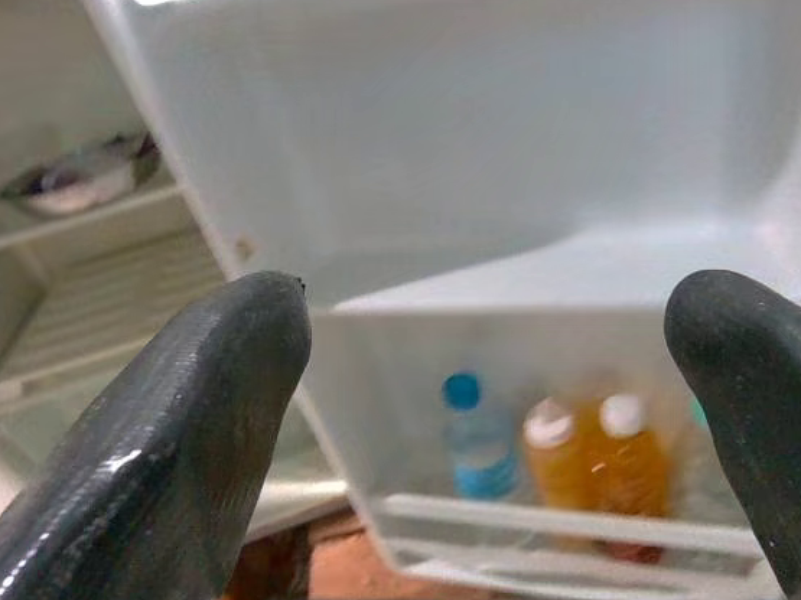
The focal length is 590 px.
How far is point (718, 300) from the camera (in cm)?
8.9
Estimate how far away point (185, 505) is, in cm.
6.2
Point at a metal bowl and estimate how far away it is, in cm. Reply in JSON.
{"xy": [95, 175], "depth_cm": 57.4}
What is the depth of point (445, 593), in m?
0.703
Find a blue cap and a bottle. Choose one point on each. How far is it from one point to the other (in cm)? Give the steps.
Blue cap: at (461, 388), depth ≈ 48.6 cm
Bottle: at (479, 431), depth ≈ 50.1 cm
Offset across the image ≈ 4.3 cm
Depth offset = 50.1 - 48.6 = 1.5 cm
Total distance = √(offset across the image² + depth offset²) = √(4.3² + 1.5²) = 4.6 cm
